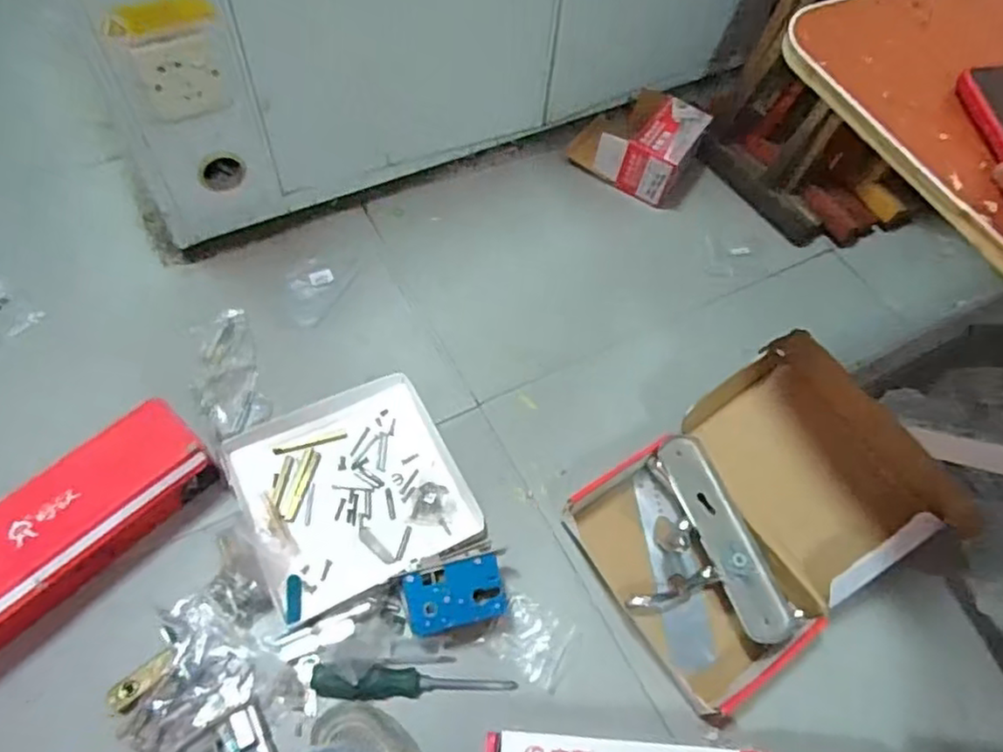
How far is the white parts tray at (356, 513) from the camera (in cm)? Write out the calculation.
Edges: (256, 556), (454, 461)
Actual span ≈ 24.4 cm
Apparent span = √((454 - 256)² + (556 - 461)²) = 220 px
Focal length ≈ 670 px
Distance from the camera = focal length × actual span / apparent span = 670 × 24.4 / 220 = 74.3 cm
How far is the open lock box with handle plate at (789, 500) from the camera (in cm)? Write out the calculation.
Edges: (630, 623), (897, 420)
Actual span ≈ 34.7 cm
Apparent span = √((897 - 630)² + (623 - 420)²) = 335 px
Distance from the camera = focal length × actual span / apparent span = 670 × 34.7 / 335 = 69.4 cm
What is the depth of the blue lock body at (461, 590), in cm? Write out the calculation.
Edges: (404, 609), (504, 582)
Actual span ≈ 10.1 cm
Apparent span = √((504 - 404)² + (609 - 582)²) = 104 px
Distance from the camera = focal length × actual span / apparent span = 670 × 10.1 / 104 = 65.1 cm
